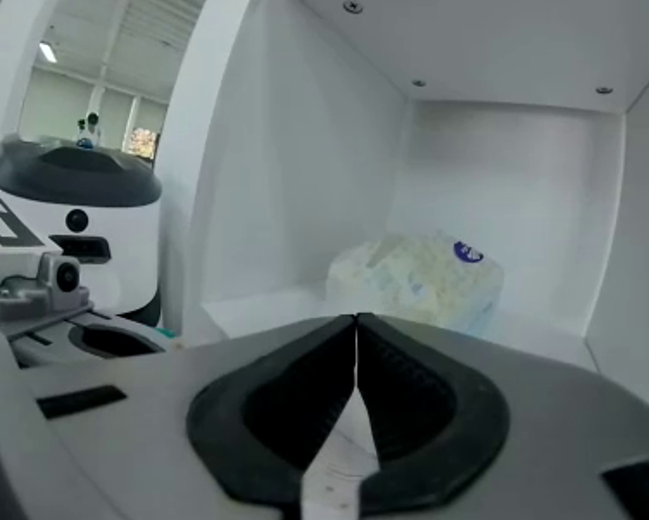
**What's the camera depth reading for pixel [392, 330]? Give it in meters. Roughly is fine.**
around 0.10 metres

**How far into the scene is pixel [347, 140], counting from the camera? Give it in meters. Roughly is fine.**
around 0.22 metres

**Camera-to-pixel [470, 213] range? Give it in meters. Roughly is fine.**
around 0.27 metres

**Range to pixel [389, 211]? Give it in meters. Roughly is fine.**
around 0.32 metres

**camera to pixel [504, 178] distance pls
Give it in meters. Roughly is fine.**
around 0.24 metres

